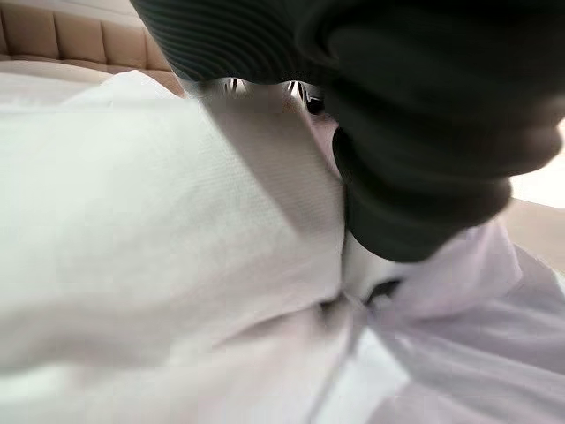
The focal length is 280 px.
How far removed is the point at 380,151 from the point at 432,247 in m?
0.043

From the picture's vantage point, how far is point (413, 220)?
0.075 m

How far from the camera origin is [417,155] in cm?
5.6

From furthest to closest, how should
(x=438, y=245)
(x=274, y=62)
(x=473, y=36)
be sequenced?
(x=438, y=245), (x=274, y=62), (x=473, y=36)

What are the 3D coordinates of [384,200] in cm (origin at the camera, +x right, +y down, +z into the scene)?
(2.5, -0.7, 7.2)

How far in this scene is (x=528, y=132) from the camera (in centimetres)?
5.0

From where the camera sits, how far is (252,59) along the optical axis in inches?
2.53

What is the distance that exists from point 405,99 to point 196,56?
5.2cm

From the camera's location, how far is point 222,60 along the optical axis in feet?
0.223

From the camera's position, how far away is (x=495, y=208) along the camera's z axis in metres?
0.069

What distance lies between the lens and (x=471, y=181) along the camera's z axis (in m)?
0.061

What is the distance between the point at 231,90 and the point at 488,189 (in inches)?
2.88

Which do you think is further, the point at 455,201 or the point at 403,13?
the point at 455,201

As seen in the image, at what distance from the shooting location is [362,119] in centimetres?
5.7

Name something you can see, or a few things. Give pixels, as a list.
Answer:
- garment (133, 266)

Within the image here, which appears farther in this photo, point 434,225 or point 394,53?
point 434,225

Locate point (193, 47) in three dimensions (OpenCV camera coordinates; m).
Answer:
(-0.023, -0.043, 0.067)
